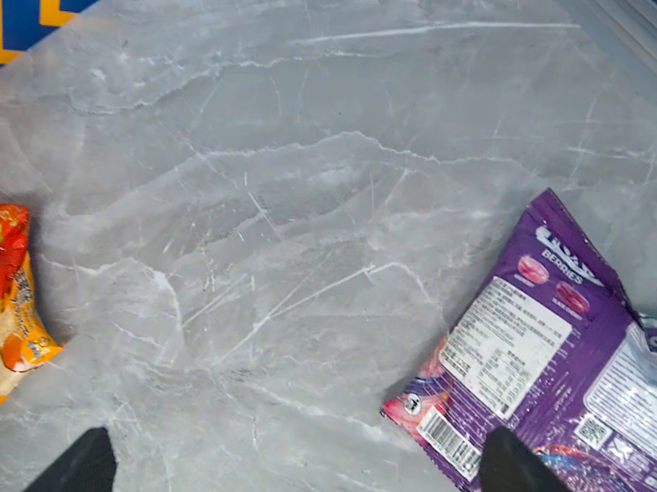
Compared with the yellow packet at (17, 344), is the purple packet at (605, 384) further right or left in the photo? right
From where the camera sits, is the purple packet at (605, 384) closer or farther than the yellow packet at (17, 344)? closer
